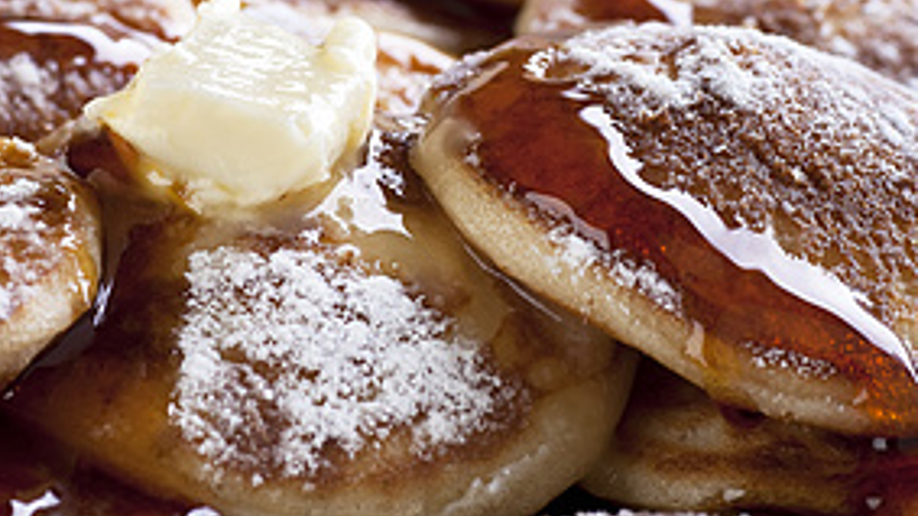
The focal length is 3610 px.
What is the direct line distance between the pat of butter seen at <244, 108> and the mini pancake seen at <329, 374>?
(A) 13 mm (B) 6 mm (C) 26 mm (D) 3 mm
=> (C)
